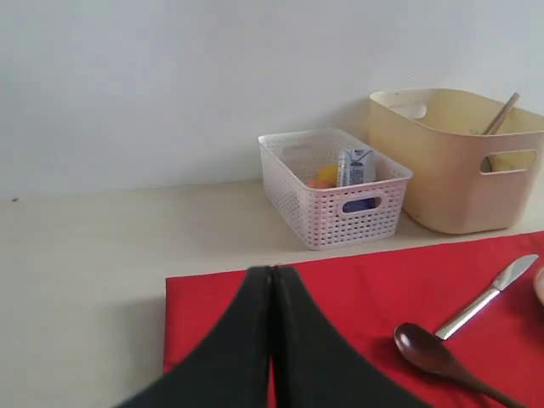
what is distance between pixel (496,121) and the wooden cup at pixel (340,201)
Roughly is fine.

No wooden cup in view, so I can't say.

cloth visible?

Yep.

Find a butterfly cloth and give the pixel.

I can't spot any butterfly cloth.

